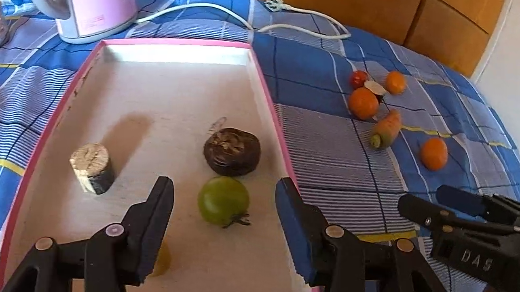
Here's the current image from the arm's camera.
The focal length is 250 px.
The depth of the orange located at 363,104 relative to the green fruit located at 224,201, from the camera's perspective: farther.
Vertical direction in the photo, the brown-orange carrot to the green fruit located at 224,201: down.
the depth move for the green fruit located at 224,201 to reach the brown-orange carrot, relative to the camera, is farther
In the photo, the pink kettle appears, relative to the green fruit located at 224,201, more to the left.
